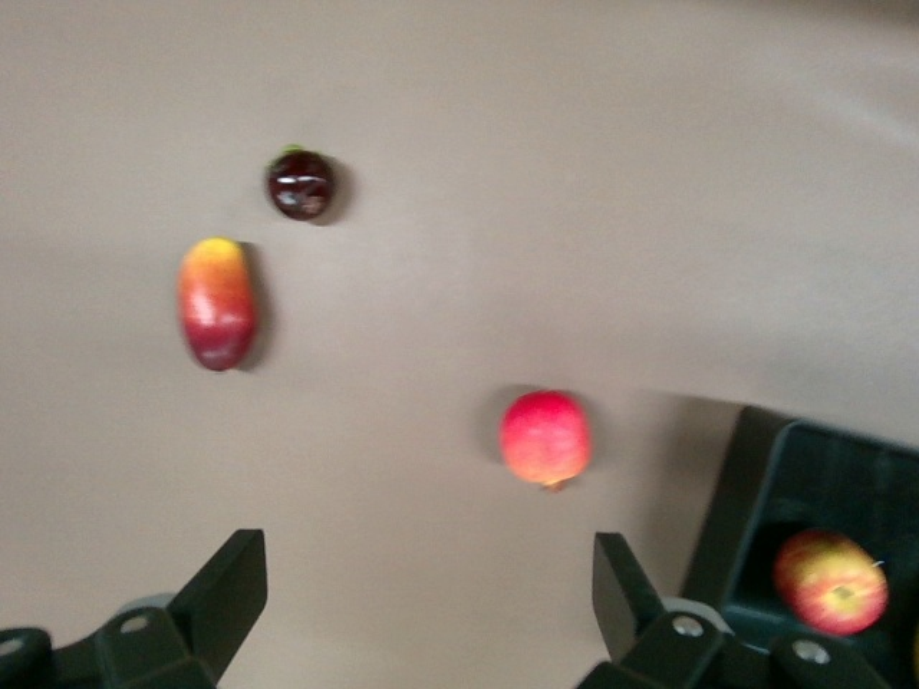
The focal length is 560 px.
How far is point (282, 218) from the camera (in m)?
0.527
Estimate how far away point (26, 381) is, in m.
0.582
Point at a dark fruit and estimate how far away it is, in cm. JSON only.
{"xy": [302, 178], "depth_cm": 46.9}
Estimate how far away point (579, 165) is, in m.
0.486
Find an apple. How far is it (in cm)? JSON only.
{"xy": [827, 580], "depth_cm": 43.1}
